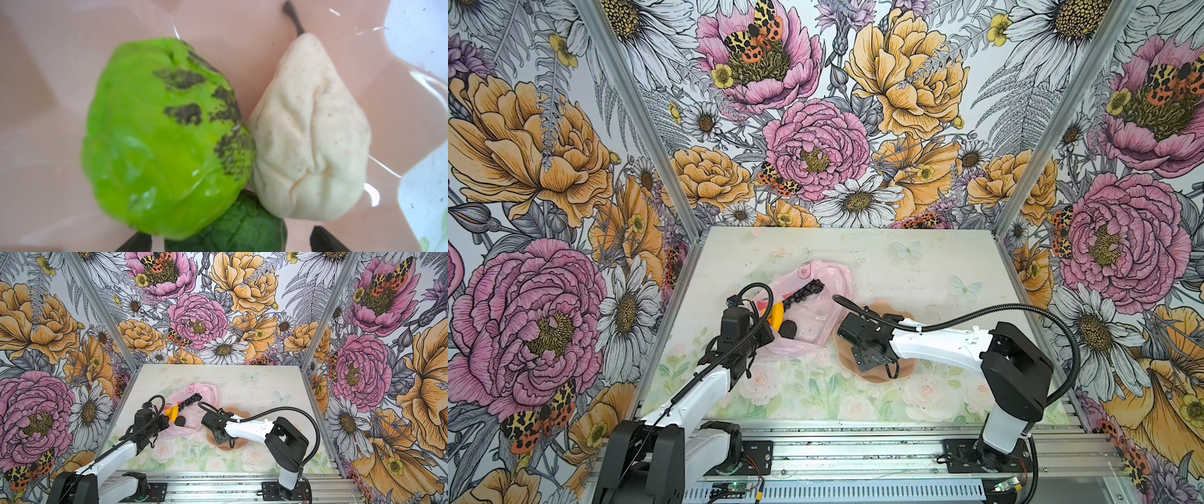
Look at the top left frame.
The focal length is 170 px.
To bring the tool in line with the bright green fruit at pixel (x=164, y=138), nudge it left.
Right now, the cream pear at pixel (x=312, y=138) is 6.7 cm from the gripper tips.
